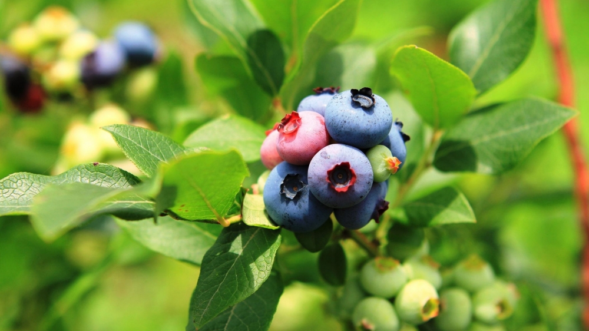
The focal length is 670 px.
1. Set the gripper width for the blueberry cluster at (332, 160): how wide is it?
3.2 cm
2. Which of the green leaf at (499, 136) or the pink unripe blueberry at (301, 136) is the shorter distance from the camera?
The pink unripe blueberry
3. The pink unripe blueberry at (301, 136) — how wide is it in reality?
1.1 cm
